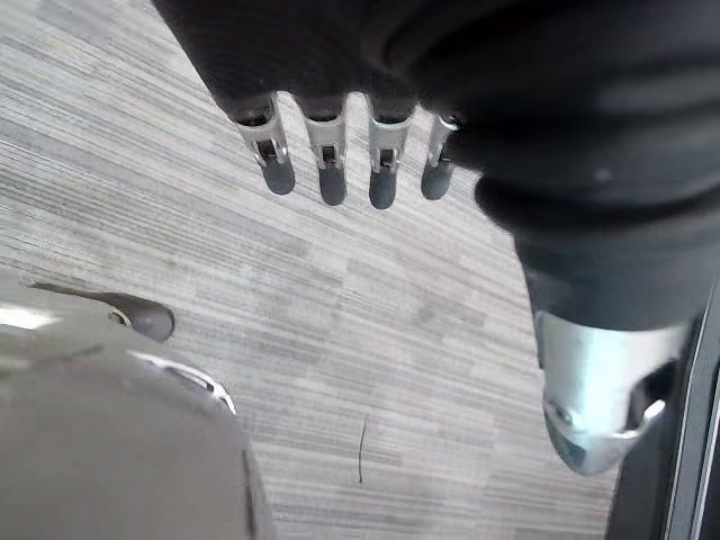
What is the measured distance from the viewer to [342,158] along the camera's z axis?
0.151 m

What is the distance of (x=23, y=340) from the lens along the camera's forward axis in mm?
131

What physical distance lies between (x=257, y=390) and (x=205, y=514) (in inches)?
19.58

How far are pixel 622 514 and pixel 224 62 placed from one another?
1236 mm

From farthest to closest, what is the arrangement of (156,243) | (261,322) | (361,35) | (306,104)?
1. (261,322)
2. (156,243)
3. (306,104)
4. (361,35)

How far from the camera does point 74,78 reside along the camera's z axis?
474 millimetres

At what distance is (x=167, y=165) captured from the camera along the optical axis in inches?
20.28

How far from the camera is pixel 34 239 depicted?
0.451 m

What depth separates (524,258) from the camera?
0.076 meters

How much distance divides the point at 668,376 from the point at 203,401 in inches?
6.42

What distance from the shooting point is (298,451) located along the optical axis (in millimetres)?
597

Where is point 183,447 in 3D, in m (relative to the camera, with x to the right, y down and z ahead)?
(-0.064, 0.057, 0.117)

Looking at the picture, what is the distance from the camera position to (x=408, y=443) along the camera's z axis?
2.266 feet

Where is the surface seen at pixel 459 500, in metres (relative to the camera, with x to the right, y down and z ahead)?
(0.193, 0.473, 0.735)

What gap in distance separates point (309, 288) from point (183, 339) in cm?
21.1

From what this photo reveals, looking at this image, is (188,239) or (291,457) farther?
(291,457)

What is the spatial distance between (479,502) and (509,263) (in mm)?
542

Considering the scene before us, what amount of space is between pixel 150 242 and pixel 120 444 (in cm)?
48.2

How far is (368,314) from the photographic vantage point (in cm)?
66.0

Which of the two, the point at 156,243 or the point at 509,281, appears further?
the point at 509,281

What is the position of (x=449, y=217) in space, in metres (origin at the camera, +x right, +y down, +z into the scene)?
(0.175, -0.137, 0.747)

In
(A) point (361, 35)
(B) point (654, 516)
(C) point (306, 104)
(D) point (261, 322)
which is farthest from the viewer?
(B) point (654, 516)

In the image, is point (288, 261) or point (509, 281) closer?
point (288, 261)
